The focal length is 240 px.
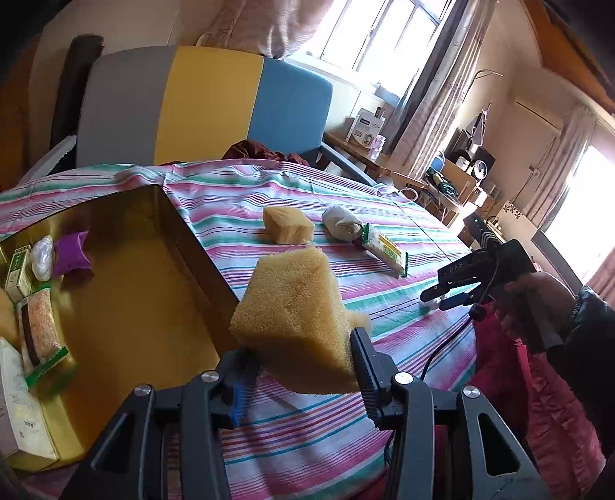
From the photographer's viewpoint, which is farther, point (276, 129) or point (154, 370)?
point (276, 129)

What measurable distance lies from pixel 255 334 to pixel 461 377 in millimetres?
341

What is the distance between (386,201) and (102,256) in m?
0.747

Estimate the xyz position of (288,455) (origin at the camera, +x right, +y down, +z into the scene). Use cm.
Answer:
(-1.4, 15.3, 14.9)

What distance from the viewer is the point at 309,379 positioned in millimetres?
106

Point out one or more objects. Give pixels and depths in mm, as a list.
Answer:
- sponge [294,319]: 88 mm

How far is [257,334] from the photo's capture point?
0.087m

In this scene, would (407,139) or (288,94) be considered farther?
(407,139)

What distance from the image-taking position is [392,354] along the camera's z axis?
0.870 feet

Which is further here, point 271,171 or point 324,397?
point 271,171

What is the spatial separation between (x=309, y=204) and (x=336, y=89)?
116.9 cm

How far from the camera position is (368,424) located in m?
0.187

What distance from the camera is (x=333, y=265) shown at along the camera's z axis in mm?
361

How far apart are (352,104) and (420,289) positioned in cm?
140.6

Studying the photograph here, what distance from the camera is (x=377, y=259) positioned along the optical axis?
0.426 metres

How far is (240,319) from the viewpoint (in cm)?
9.0

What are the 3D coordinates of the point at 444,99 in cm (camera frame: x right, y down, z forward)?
(100.4, -122.0, 114.3)

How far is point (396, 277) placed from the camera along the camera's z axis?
404mm
